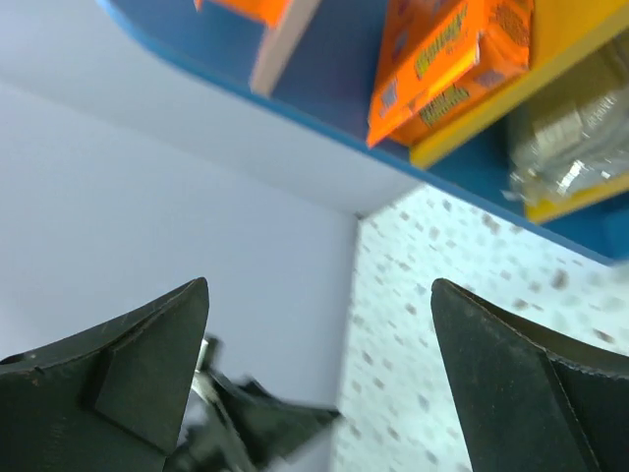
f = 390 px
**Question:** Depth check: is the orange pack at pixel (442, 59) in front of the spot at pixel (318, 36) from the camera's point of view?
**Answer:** yes

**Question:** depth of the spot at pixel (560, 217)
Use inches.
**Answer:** 14.5 inches.

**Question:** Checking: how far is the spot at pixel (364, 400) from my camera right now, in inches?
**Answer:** Its depth is about 28.3 inches.

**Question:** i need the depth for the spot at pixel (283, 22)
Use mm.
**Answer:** About 201 millimeters.

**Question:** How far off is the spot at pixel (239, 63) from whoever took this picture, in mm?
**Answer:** I'd say 246 millimeters.

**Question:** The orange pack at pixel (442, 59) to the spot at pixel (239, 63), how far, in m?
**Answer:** Straight line: 0.125 meters.

